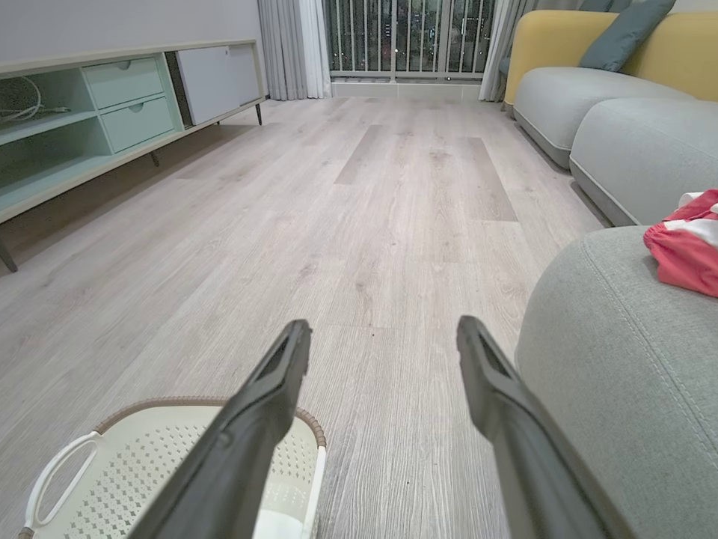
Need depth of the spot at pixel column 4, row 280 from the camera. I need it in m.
approx. 1.12 m
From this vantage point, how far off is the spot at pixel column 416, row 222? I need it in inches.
approx. 52 in
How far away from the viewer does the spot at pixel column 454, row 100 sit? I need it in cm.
approx. 365 cm
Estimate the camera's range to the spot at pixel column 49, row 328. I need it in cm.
approx. 92 cm
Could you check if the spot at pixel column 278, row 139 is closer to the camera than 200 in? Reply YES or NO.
YES
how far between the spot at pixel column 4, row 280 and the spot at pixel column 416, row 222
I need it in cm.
approx. 127 cm
